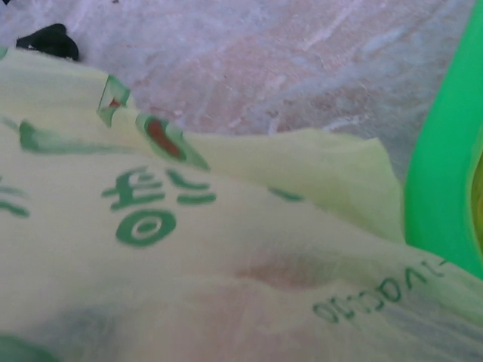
(1) The striped sock at (49, 41), relative to the gripper: left side or right side?
Solution: Left.
(2) Is the striped sock at (49, 41) beyond where the jaws end up after a 9 inches advance along their pointing direction?
Solution: Yes.
(3) How much should the hand move up or down, in its own frame, to line up with the striped sock at (49, 41)? I need it in inches. Roughly is fine.
Solution: 3 inches up.
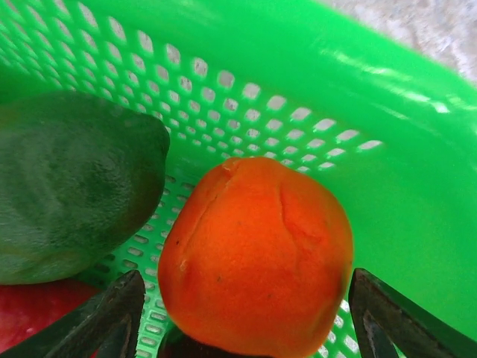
(4) The dark green fruit at (74, 186), relative to the gripper: left side or right side?
Solution: Left.
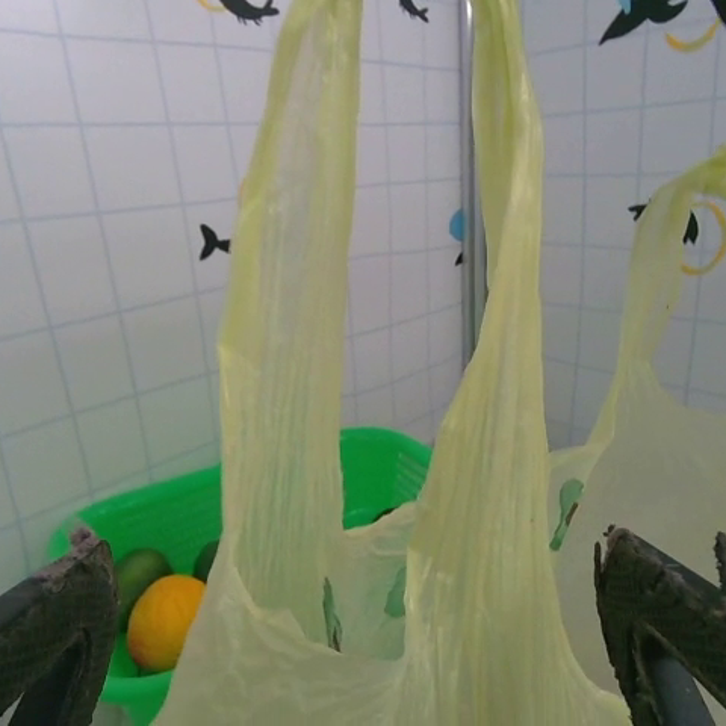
(5) The orange fruit, relative to the gripper: left side or right side?
Solution: Left.
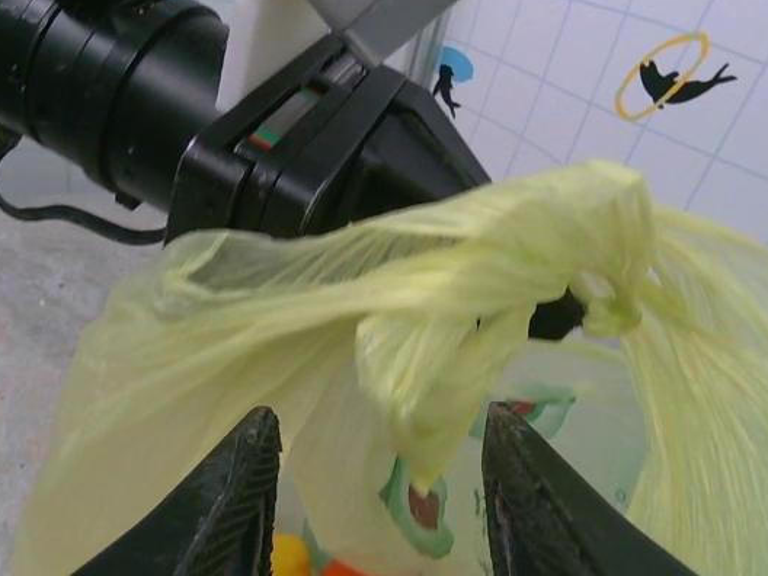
(6) The bunched twist at (613, 303), relative to the gripper: left side or right side?
Solution: Right.
